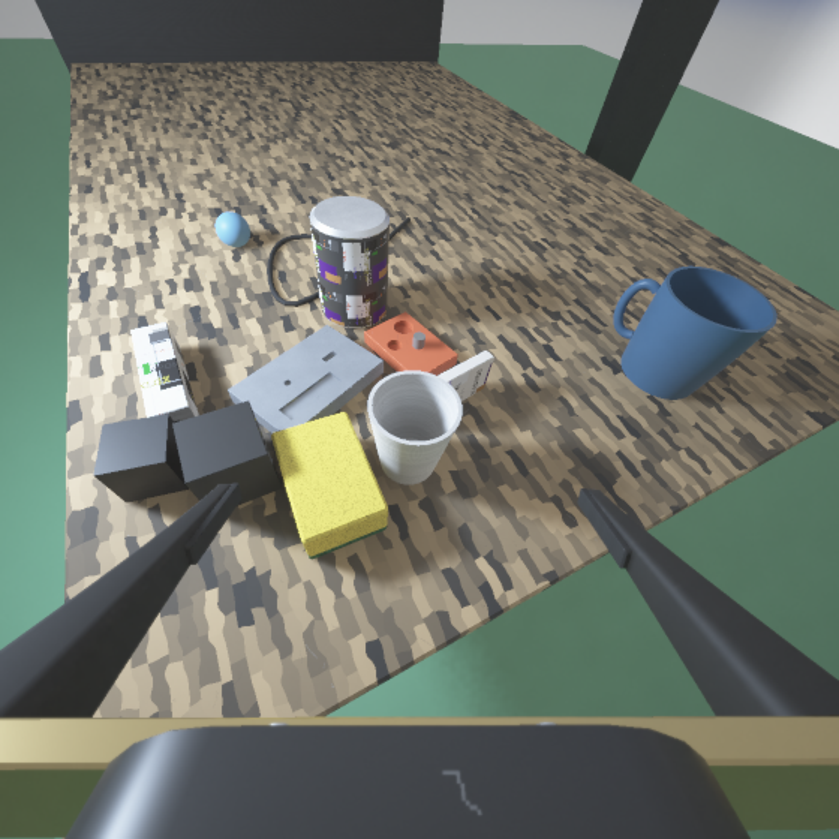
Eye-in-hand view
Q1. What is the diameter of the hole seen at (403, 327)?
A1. 2.2 centimetres

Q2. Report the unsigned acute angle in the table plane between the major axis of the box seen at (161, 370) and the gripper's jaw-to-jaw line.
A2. 62°

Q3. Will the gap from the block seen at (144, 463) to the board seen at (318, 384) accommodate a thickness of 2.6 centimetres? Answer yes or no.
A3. Yes

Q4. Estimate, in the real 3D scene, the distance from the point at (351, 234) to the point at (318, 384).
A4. 13.6 centimetres

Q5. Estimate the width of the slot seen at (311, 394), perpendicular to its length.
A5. 1.6 centimetres

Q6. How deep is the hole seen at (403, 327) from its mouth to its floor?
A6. 0.8 centimetres

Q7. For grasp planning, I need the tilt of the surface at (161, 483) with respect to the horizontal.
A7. 90°

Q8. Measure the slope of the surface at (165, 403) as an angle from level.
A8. 1°

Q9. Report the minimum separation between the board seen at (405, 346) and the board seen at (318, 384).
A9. 1.2 centimetres

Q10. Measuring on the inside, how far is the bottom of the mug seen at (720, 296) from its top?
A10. 9.4 centimetres

